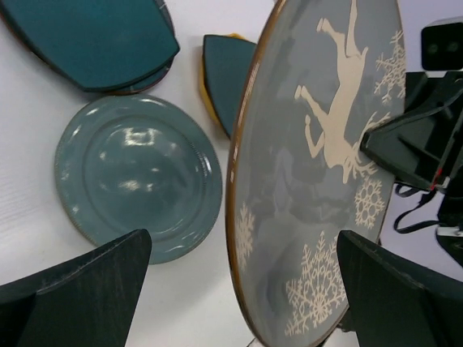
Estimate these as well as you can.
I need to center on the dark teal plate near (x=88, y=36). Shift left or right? left
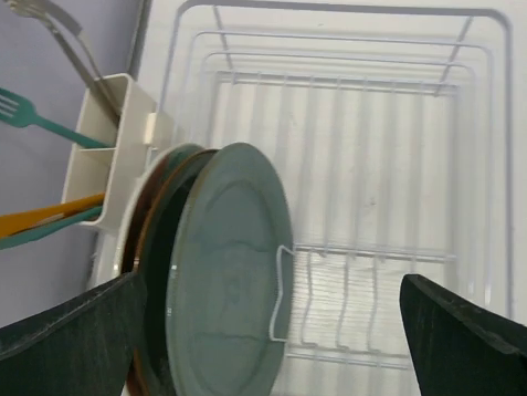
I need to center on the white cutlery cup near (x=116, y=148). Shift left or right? left
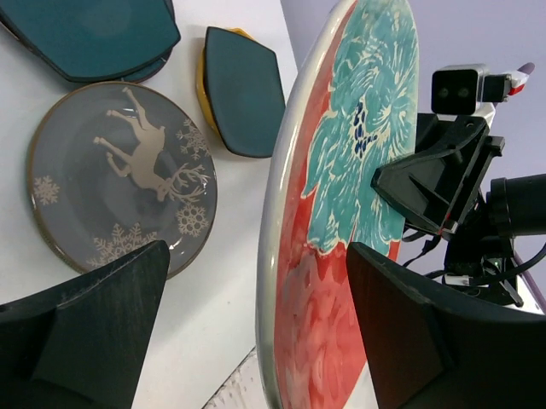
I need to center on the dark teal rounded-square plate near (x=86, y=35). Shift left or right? left
